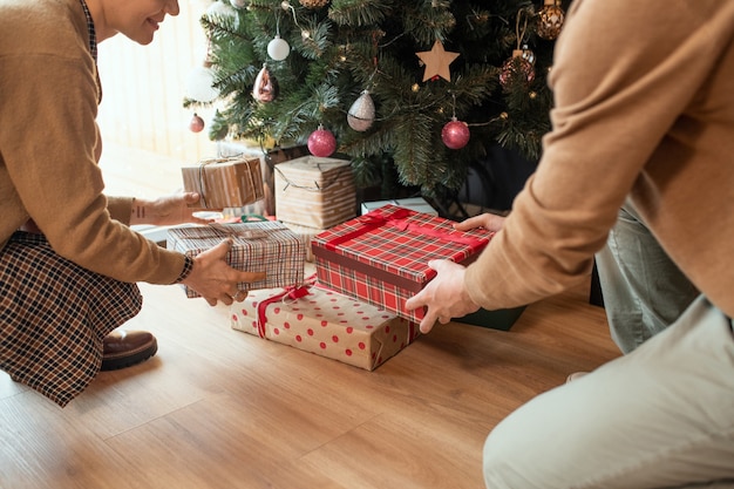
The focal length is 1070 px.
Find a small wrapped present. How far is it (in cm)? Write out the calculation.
Position in the image: (324, 325)
Opposite edges: (232, 306), (410, 341)
Apparent size = sqrt((410 - 232)^2 + (341 - 306)^2) = 181 px
True size: about 36.1 cm
Distance from the camera = focal length * true size / apparent size = 1070 * 36.1 / 181 = 213.4 cm
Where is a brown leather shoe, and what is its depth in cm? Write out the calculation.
Position in the image: (127, 348)
Opposite edges: (102, 357), (155, 340)
Apparent size = sqrt((155 - 102)^2 + (357 - 340)^2) = 56 px
True size: about 10.8 cm
Distance from the camera = focal length * true size / apparent size = 1070 * 10.8 / 56 = 206.4 cm
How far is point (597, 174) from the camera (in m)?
1.408
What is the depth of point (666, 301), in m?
1.894
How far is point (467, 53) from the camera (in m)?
2.514
